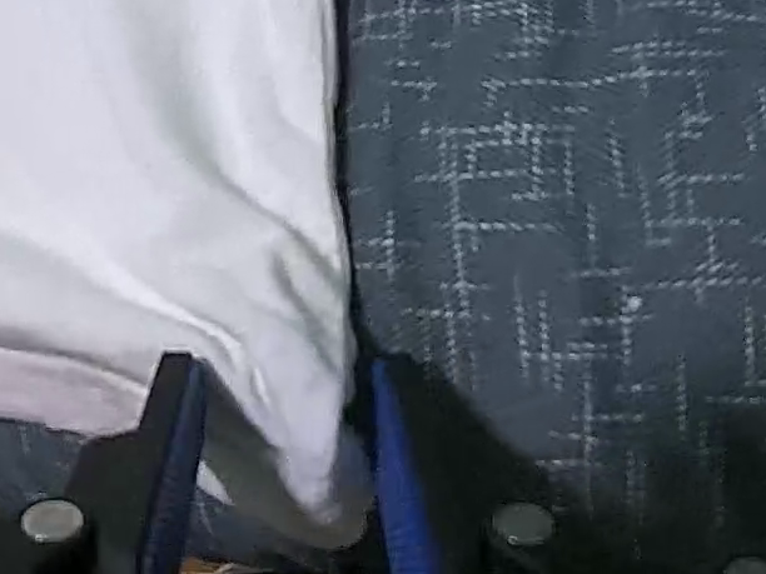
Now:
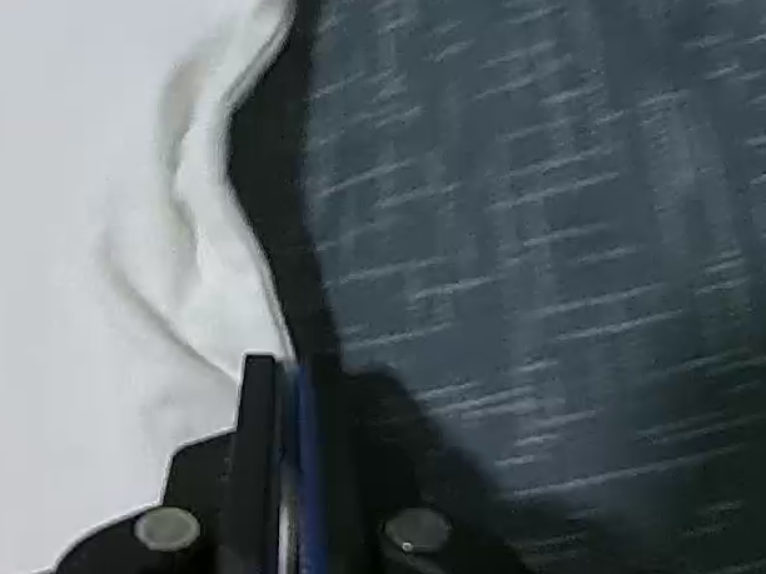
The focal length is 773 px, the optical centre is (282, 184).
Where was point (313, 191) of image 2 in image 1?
out of view
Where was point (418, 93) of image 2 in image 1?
out of view
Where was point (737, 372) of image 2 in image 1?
out of view
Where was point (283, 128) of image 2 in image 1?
out of view
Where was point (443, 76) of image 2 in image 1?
out of view
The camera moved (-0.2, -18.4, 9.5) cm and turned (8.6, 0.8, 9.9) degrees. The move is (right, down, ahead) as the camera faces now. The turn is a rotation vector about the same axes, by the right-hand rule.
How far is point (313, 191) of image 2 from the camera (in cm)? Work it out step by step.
Match in image 1: out of view, so can't triangulate
Depth by eye ~ 14.6 cm
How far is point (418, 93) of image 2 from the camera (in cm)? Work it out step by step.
Match in image 1: out of view, so can't triangulate
Depth by eye ~ 14.5 cm
